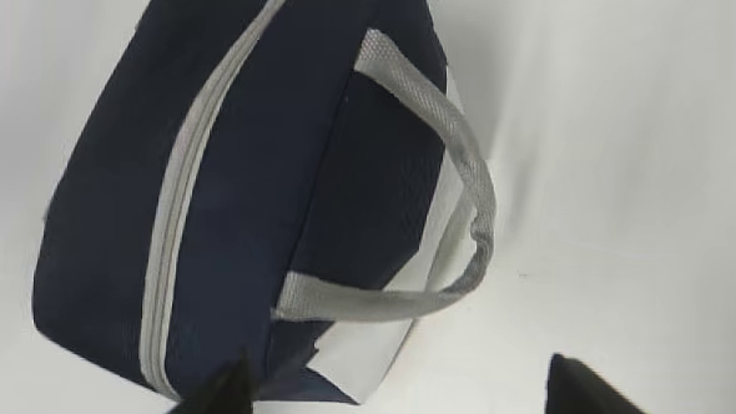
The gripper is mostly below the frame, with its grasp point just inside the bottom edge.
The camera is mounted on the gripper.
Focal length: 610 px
[INFO] TCP vertical move in camera frame for the bag located at <263, 163>: up
[INFO] the bag located at <263, 163> forward offset from the jaw tips along the tool axis (inches): 6.0
[INFO] the bag located at <263, 163> left/right of gripper: left
